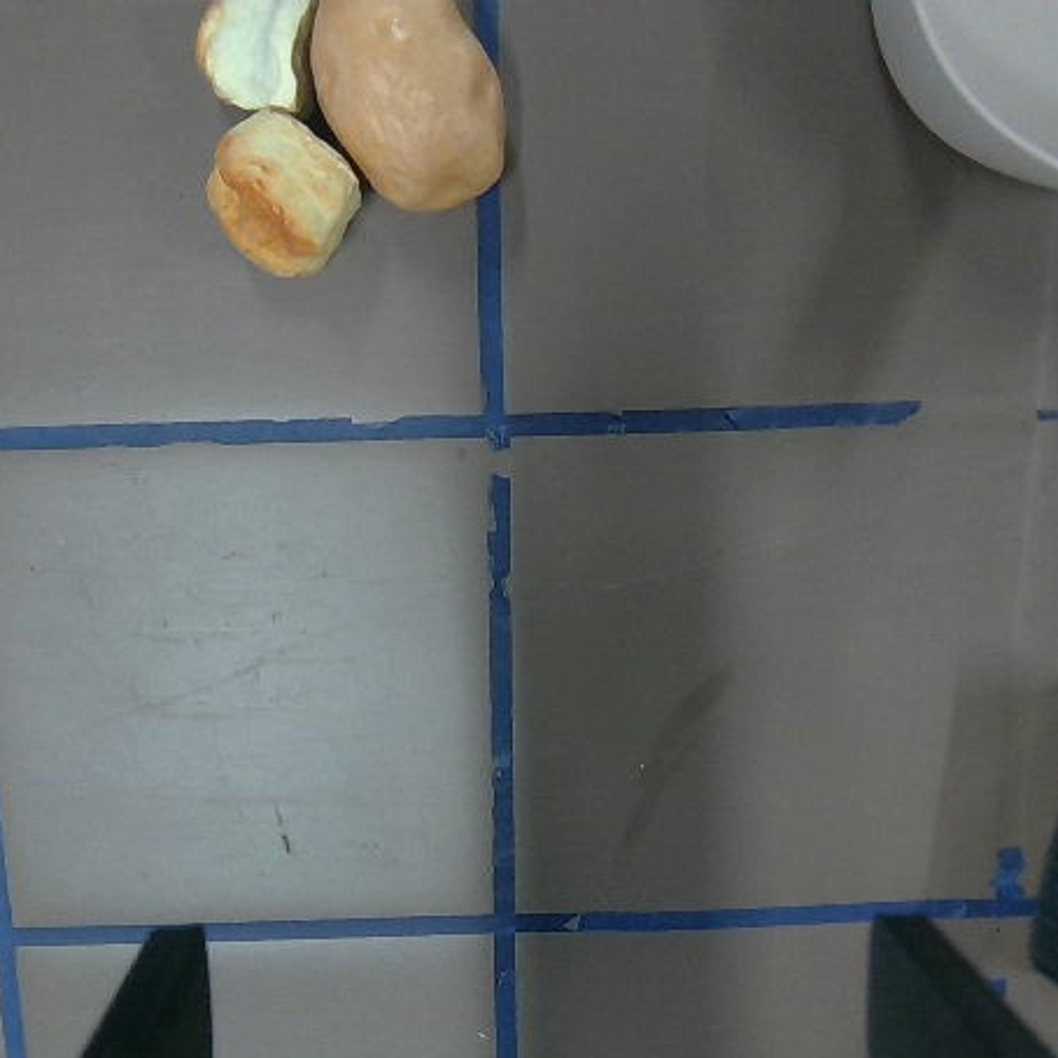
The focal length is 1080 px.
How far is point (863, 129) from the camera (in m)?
0.447
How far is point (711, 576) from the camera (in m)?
0.484
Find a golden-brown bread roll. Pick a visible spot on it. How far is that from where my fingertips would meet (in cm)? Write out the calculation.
Where the fingertips would meet: pixel (530, 951), depth ≈ 16.0 cm
Golden-brown bread roll: pixel (283, 187), depth ≈ 40.4 cm
Forward = object depth - fingertip depth = 40.4 - 16.0 = 24.4 cm
Right of the fingertips ≈ -7.3 cm
Down from the fingertips ≈ -19.8 cm
Total distance = sqrt(forward^2 + right^2 + down^2) = sqrt(24.4^2 + (-7.3)^2 + (-19.8)^2) = 32.3 cm
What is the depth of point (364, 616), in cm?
48.5
